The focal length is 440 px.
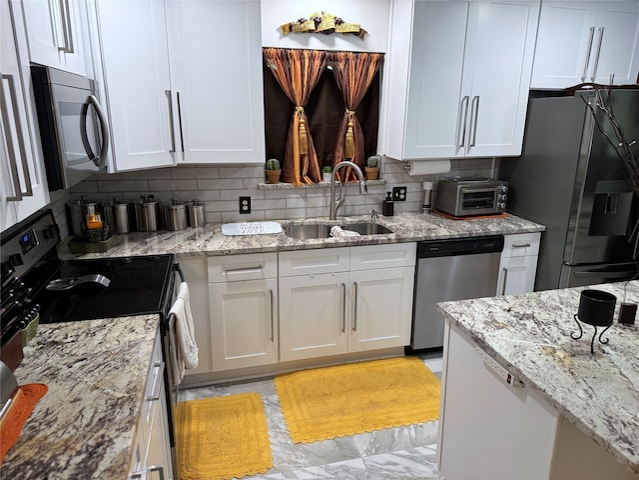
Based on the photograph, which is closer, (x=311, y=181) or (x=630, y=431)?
(x=630, y=431)

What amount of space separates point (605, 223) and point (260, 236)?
217 cm

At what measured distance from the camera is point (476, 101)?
2895 mm

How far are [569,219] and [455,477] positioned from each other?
1.79 m

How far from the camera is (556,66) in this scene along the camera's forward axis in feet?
9.73

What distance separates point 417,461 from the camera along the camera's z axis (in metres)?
2.16

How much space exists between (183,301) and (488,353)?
120 cm

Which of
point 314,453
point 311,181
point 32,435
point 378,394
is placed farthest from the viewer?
point 311,181

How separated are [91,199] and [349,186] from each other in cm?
170

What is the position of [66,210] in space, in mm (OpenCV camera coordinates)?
(-1444, -168, 2527)

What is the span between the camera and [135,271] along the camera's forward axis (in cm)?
208

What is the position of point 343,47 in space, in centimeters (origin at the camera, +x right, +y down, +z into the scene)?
(16, -129, 296)

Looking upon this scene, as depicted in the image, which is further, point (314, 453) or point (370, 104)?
point (370, 104)

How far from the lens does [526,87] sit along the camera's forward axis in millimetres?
2959

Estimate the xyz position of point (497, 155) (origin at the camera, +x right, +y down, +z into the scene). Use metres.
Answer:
(1.24, -0.59, 3.08)

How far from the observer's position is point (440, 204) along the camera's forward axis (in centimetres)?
329

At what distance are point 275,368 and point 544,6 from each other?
2888 millimetres

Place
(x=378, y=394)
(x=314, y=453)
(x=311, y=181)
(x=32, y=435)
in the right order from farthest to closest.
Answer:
(x=311, y=181) → (x=378, y=394) → (x=314, y=453) → (x=32, y=435)

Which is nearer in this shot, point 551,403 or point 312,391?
point 551,403

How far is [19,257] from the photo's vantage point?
169 cm

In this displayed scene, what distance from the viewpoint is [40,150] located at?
1.44 m

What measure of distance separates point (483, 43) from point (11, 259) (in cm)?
280

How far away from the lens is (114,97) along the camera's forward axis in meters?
2.07
